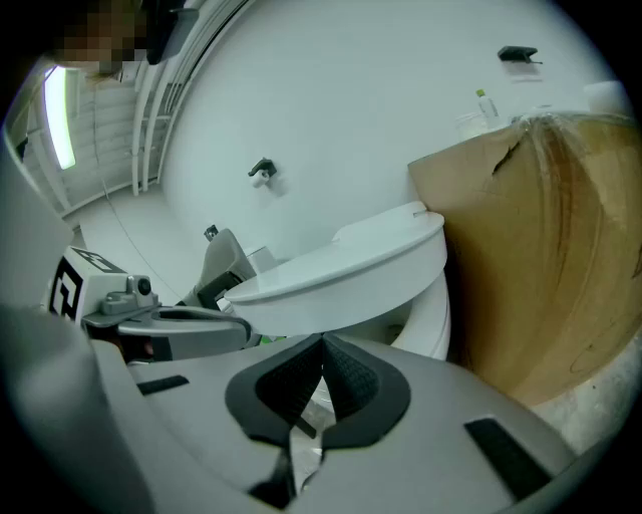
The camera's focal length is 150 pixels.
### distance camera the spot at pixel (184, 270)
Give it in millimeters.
1897 mm

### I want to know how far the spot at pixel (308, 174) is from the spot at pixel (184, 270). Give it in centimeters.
246.1 cm

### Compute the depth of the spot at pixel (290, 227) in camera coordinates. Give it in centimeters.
110.3 cm

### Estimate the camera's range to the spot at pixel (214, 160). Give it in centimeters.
104.5 cm

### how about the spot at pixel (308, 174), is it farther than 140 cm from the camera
no

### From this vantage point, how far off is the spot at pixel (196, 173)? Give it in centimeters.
120.6 cm

